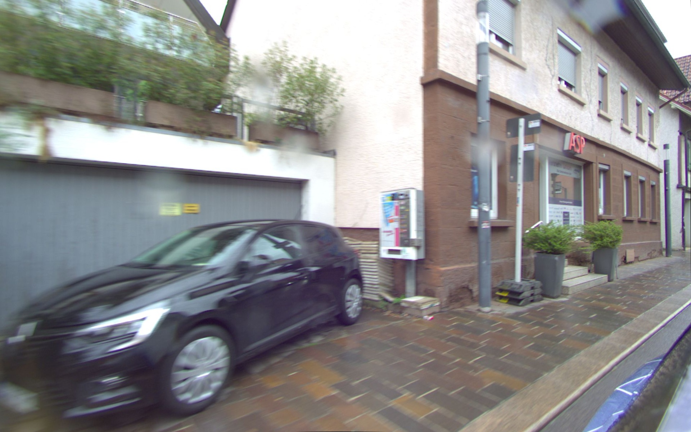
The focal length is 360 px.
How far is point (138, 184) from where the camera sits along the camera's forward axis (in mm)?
5405

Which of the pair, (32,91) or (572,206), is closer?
(32,91)

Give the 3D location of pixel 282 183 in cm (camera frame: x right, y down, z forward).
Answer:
(-114, -54, 697)

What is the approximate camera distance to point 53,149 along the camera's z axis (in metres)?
4.60

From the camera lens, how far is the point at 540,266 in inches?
252

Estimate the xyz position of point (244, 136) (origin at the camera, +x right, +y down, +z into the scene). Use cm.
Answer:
(-187, -141, 693)

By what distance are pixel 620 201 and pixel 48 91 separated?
1403 cm

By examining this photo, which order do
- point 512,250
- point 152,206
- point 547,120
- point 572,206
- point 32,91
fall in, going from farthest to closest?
1. point 572,206
2. point 547,120
3. point 512,250
4. point 152,206
5. point 32,91

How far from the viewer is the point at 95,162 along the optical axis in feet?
16.6

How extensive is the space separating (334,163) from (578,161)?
272 inches

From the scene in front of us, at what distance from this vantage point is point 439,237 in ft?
17.9

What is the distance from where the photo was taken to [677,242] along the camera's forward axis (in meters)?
17.9

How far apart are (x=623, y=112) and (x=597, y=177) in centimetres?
349

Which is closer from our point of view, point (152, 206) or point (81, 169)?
point (81, 169)

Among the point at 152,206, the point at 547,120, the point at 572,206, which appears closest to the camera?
the point at 152,206

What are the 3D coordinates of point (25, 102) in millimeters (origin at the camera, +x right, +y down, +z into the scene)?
(-3972, -1325, 4494)

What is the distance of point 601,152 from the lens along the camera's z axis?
10189mm

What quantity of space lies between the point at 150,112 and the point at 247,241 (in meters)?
3.41

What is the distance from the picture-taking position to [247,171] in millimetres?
6259

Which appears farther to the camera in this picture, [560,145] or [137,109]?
[560,145]

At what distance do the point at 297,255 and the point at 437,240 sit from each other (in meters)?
2.39

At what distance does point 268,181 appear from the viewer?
267 inches

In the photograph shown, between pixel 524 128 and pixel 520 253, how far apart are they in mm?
2381
